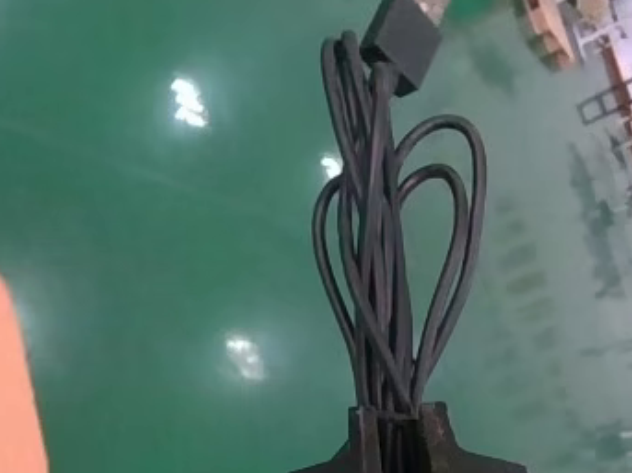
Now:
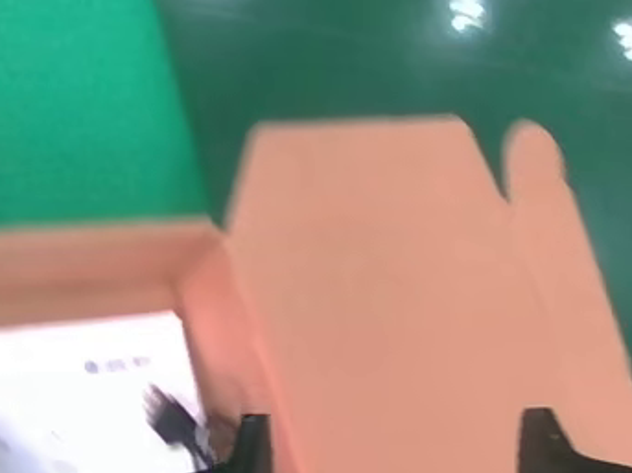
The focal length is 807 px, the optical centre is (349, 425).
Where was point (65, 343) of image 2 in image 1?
out of view
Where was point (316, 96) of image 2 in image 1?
out of view
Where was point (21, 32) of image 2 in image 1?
out of view
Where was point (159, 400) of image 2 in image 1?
out of view
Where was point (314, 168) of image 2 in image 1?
out of view
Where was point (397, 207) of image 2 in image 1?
out of view
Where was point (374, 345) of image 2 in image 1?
out of view
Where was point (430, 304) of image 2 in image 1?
out of view
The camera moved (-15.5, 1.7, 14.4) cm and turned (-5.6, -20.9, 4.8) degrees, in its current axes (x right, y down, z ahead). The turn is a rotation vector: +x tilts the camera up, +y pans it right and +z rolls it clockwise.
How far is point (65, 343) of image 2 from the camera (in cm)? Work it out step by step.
Same point in image 1: out of view, so can't triangulate
Depth by eye ~ 35.5 cm
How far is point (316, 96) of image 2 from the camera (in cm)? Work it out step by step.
Same point in image 1: out of view, so can't triangulate
Depth by eye ~ 44.7 cm
